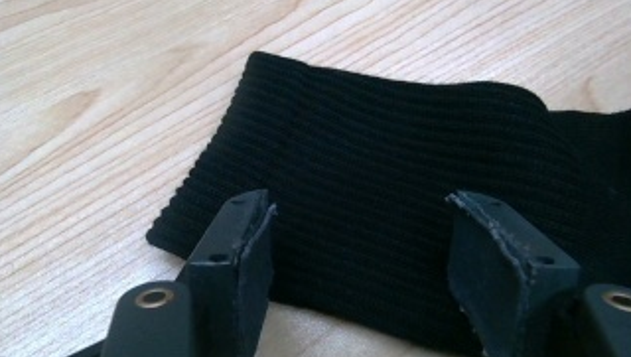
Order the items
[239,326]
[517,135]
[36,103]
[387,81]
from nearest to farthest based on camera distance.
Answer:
[239,326] → [517,135] → [387,81] → [36,103]

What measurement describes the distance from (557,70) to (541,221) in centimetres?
7.4

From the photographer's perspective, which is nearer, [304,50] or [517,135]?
[517,135]

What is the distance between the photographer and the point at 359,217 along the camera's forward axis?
9.7 cm

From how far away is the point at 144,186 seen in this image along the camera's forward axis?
0.410ft

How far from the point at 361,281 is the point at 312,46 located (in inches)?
3.72

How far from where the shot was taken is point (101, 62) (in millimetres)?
153

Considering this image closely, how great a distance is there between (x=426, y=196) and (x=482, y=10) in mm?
98

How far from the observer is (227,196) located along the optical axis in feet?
0.330

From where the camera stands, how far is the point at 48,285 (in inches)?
4.32

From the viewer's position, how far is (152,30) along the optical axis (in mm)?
162

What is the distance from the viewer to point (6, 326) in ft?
0.342

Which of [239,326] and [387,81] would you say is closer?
[239,326]

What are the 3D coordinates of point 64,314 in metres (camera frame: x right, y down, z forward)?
(-0.063, 0.034, 0.105)

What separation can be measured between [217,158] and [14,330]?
0.215 ft

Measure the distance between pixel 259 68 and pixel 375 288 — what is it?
0.073 m

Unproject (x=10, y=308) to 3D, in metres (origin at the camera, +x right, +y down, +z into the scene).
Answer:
(-0.077, 0.033, 0.107)

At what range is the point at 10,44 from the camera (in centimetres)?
16.0

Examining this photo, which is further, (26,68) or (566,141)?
(26,68)

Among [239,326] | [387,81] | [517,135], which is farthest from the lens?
[387,81]

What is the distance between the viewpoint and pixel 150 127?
0.137 m

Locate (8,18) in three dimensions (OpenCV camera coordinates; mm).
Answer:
(-118, -61, 168)

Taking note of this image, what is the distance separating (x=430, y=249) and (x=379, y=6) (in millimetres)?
107
